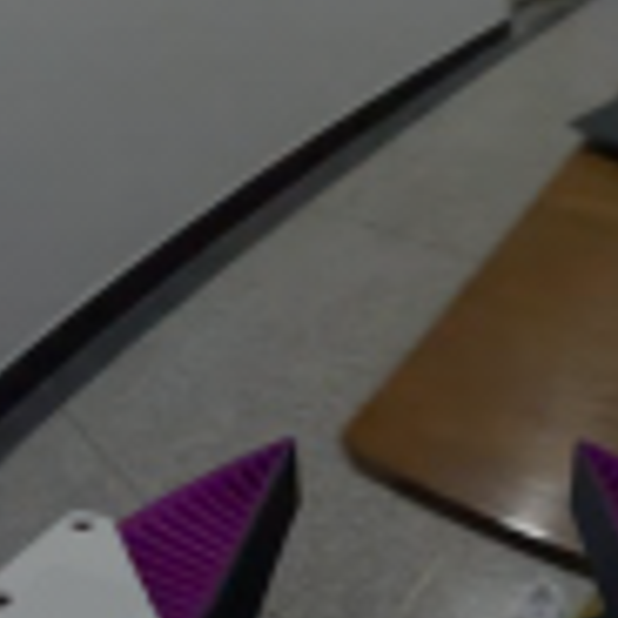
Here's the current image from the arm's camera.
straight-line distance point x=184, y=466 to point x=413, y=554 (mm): 571
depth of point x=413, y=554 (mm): 1025
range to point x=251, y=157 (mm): 1978
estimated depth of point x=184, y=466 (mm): 1328
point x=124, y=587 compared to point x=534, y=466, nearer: point x=124, y=587
